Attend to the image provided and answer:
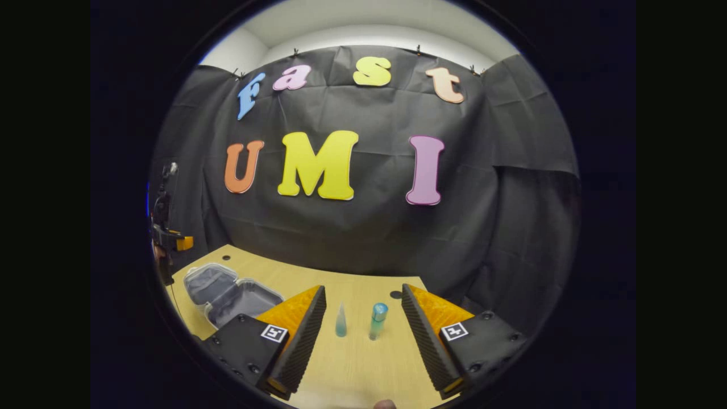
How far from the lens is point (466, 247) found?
75.6 cm

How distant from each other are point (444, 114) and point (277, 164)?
804 millimetres

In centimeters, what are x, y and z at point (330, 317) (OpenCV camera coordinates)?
(-10.6, 40.9, 49.0)

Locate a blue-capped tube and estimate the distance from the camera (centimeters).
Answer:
[377, 320], 37.9 centimeters

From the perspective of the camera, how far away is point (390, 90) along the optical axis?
0.700 metres

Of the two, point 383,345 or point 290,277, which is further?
point 290,277

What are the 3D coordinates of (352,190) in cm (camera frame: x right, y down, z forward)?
(-4.3, -6.5, 76.2)

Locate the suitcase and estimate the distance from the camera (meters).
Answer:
[229,293], 0.422 meters

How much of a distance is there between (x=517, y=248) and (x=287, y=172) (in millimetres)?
1124

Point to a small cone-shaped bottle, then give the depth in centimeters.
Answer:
(340, 321), 40.0 centimeters

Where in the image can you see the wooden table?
[363, 363]

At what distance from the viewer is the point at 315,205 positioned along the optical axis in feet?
2.557

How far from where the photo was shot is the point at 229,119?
2.617ft

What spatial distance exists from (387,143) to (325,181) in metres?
0.312

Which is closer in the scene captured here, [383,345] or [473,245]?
[383,345]

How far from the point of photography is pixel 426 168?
28.46 inches

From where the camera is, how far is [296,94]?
2.389ft

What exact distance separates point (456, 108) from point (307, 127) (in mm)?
690

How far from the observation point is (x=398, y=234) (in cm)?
77.3

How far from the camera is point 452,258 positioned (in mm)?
770
